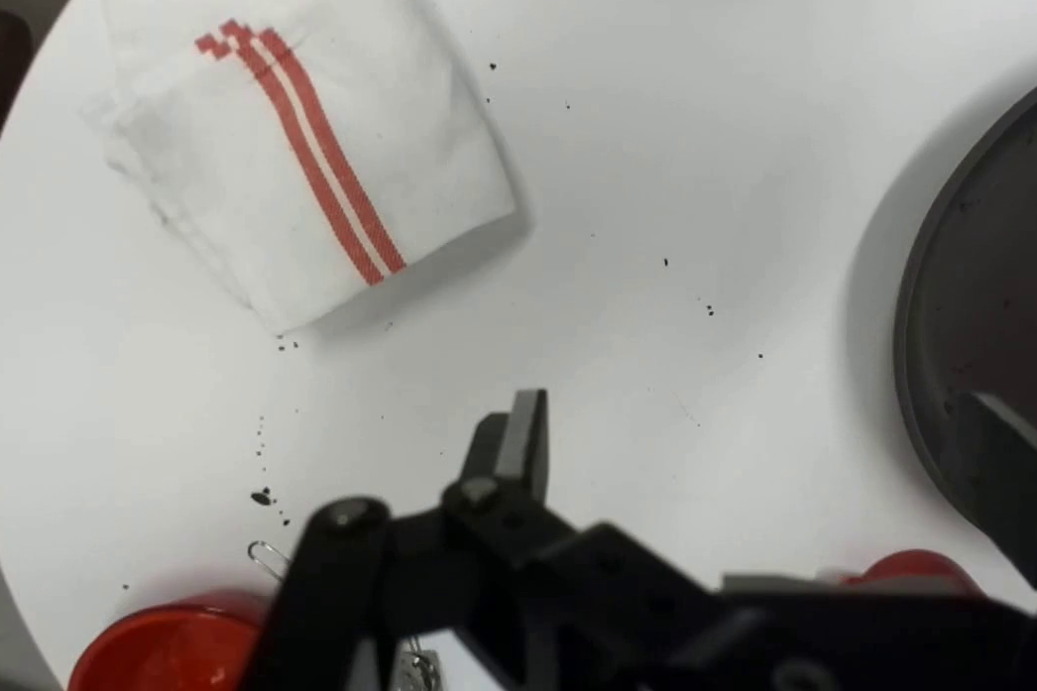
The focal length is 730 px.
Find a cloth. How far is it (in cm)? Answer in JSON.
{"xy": [287, 119], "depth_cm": 37.9}
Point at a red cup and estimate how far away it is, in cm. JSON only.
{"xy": [181, 644], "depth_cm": 49.8}
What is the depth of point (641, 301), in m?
0.45
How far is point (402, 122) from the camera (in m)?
0.36
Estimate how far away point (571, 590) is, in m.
0.09
